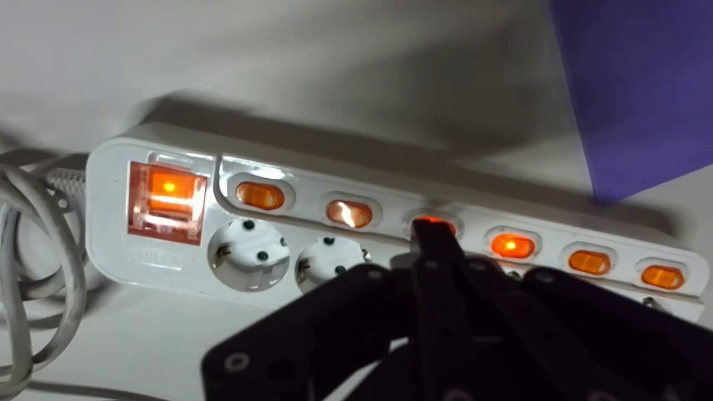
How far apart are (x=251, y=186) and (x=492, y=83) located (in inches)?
5.25

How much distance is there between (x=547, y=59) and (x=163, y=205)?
202mm

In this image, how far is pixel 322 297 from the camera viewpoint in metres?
0.108

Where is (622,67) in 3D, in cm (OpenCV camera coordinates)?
(13.7, -7.0, 21.3)

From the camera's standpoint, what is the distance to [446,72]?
8.23 inches

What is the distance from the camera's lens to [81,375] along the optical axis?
0.266 m

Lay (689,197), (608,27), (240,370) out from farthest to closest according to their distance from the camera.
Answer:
(689,197), (608,27), (240,370)

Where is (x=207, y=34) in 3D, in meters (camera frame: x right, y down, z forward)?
(-0.072, -0.081, 0.196)

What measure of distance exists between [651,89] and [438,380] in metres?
0.223

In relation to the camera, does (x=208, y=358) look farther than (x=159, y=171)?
No

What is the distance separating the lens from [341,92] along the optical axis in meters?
0.210

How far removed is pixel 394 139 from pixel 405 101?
0.021 m

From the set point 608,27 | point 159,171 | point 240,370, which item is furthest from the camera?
point 608,27

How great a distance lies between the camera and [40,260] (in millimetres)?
236

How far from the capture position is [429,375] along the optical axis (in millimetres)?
74

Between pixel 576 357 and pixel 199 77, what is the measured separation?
0.643 feet

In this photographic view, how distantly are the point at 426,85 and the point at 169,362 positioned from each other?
0.235 m

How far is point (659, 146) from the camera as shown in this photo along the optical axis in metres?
0.231

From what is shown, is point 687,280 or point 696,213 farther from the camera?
point 696,213

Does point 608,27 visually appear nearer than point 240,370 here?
No

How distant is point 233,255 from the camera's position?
0.210m

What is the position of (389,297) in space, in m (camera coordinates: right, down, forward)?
(0.009, 0.028, 0.120)

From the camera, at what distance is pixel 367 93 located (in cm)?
21.1
